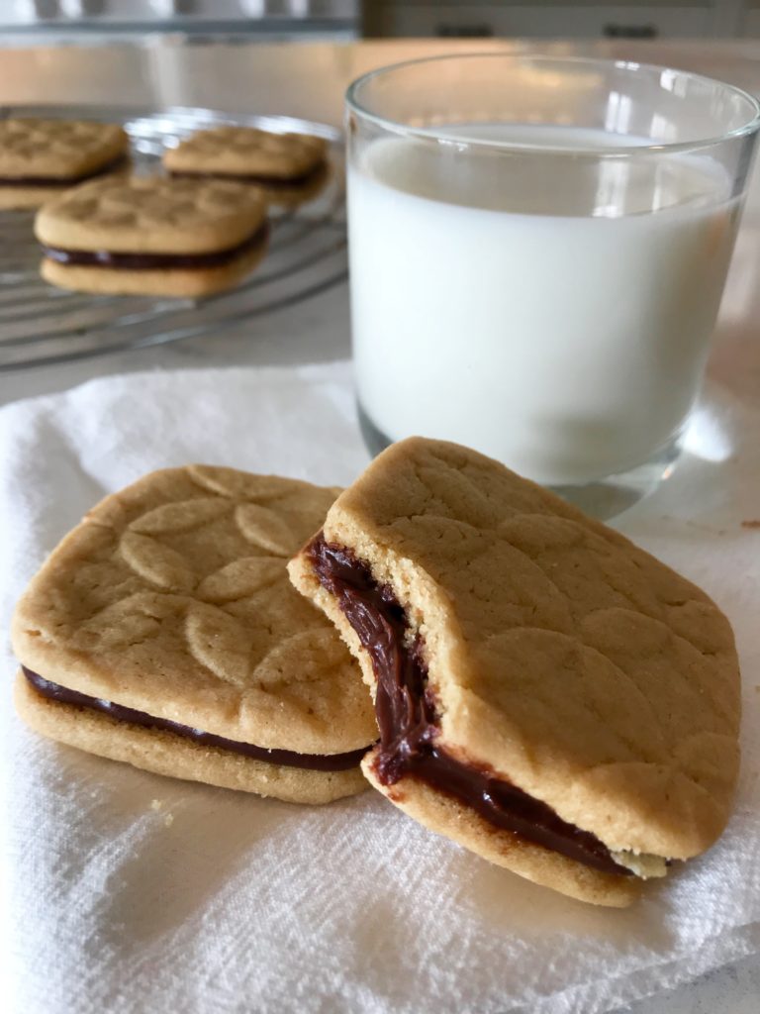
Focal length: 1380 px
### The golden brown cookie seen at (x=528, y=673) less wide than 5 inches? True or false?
true

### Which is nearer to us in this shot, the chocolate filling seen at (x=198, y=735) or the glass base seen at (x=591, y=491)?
the chocolate filling

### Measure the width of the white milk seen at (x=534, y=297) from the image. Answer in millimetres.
67 millimetres

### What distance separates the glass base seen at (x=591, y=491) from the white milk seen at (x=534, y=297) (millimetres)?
49 millimetres

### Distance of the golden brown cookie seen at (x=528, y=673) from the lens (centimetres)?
20.2 centimetres

